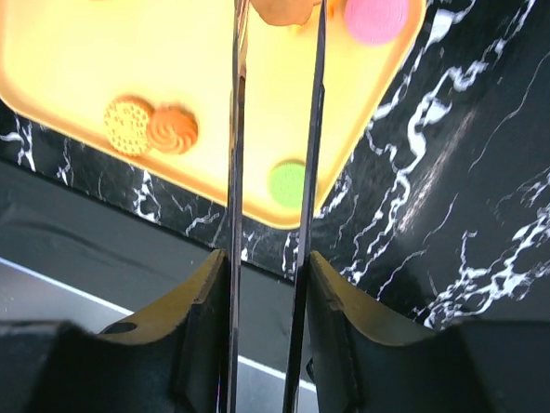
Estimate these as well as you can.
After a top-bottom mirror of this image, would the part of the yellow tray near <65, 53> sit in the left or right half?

left

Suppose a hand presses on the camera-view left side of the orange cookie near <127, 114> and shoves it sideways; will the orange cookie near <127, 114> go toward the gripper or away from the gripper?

toward the gripper

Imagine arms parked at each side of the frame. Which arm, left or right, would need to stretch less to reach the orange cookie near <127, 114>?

left

